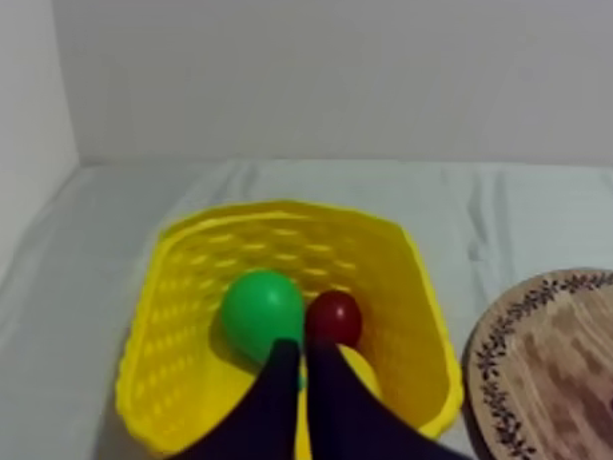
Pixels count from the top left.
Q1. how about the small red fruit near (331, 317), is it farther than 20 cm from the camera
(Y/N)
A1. Y.

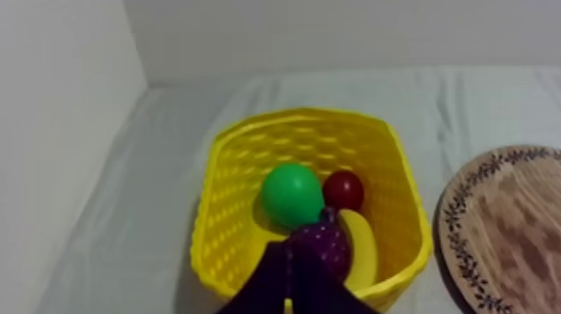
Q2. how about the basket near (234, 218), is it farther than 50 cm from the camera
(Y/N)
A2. N.

